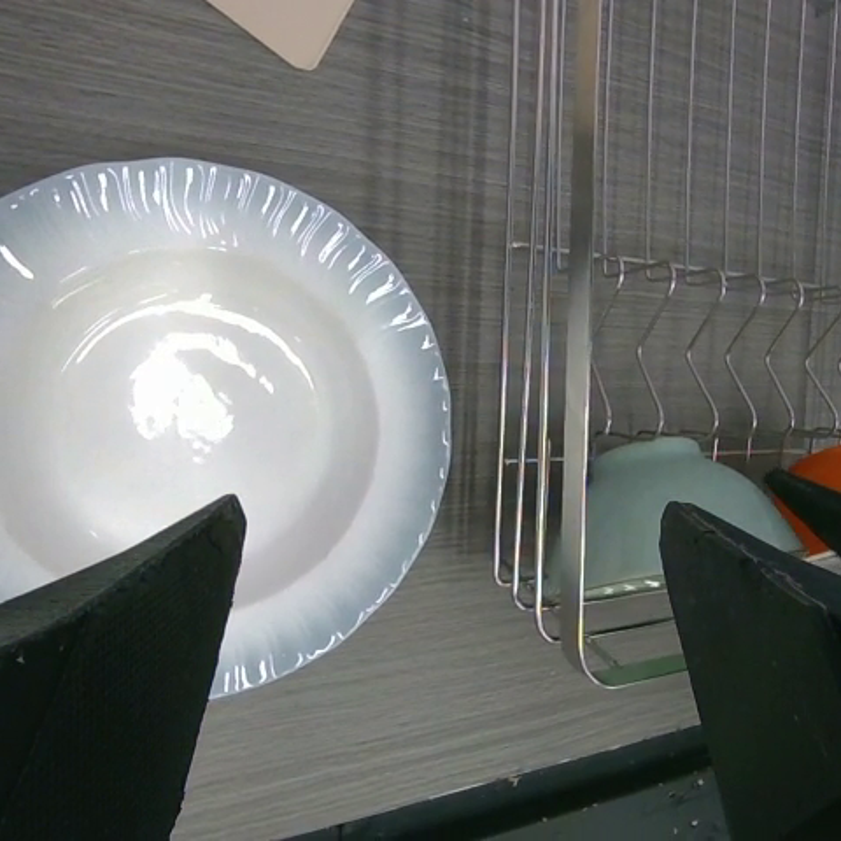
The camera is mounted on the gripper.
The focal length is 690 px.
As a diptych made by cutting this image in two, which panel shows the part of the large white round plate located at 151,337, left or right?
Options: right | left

left

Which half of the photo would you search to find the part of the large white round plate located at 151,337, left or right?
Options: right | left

left

